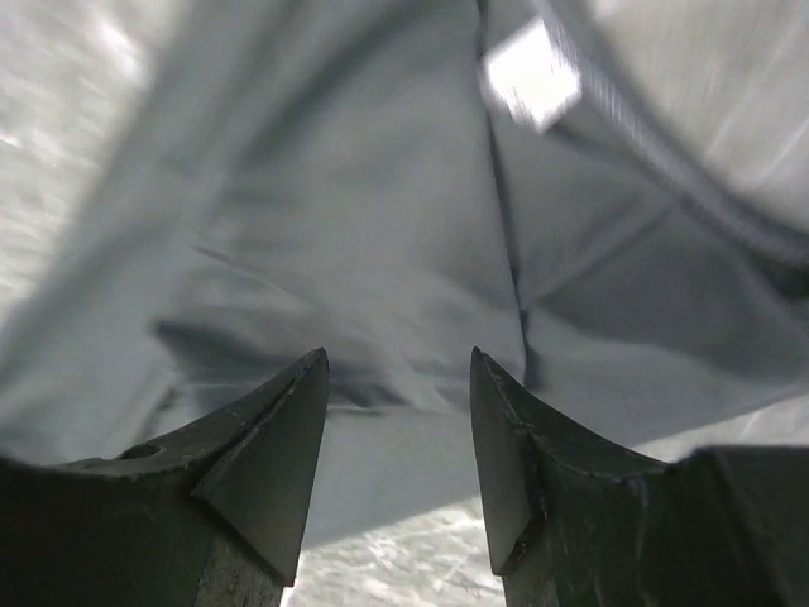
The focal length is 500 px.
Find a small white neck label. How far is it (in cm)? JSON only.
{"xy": [532, 82], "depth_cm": 15.2}
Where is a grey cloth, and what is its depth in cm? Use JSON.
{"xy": [316, 186], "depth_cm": 19.1}
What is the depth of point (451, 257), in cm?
18.4
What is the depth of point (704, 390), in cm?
17.3
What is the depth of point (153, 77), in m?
0.20
